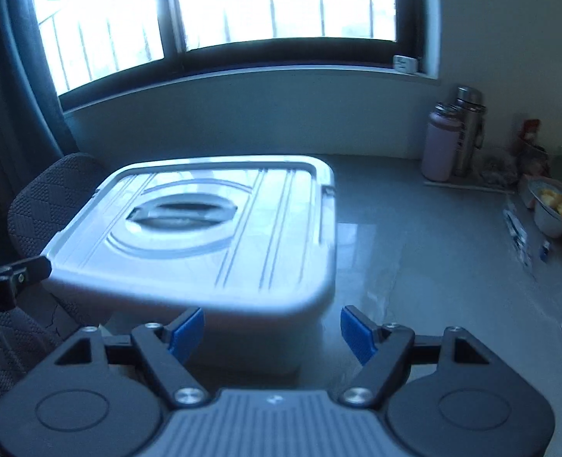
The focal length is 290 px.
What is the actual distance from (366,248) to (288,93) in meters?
0.448

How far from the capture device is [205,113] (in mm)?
735

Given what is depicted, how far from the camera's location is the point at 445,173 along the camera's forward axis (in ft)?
2.044

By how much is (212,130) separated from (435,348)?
793 millimetres

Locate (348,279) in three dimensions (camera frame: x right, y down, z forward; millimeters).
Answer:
(103, 78, 429)

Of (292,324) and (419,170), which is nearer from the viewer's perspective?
(292,324)

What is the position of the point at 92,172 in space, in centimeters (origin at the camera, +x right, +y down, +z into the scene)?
(-57.9, -18.2, 74.2)

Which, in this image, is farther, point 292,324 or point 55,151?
point 55,151

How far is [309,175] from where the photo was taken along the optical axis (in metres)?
0.327

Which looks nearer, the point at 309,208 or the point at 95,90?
the point at 309,208

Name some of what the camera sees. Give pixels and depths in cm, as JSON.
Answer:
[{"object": "pink bottle", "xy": [440, 145], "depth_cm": 59.0}, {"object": "steel flask", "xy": [469, 130], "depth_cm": 57.8}, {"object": "grey tabletop", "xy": [413, 254], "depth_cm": 45.9}]

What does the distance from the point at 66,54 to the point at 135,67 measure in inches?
14.59

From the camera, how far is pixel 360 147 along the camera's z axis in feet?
2.429

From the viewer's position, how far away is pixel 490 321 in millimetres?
332

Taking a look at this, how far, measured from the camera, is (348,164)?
2.376ft

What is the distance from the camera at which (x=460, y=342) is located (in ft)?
0.242

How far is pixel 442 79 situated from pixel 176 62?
75.0 cm

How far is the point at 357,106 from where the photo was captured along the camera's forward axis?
67.4cm
